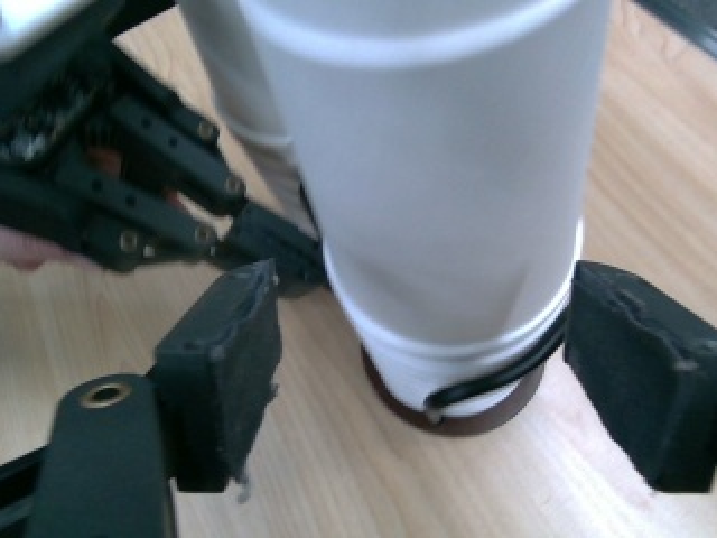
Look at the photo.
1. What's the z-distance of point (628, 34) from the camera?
36.7 cm or so.
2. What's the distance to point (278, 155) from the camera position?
About 20.3 cm.
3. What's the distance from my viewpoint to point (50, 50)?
It's roughly 11.0 cm from the lens.
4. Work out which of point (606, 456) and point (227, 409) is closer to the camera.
Point (227, 409) is in front.
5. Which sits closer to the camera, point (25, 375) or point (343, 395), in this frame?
Pretty sure it's point (343, 395).
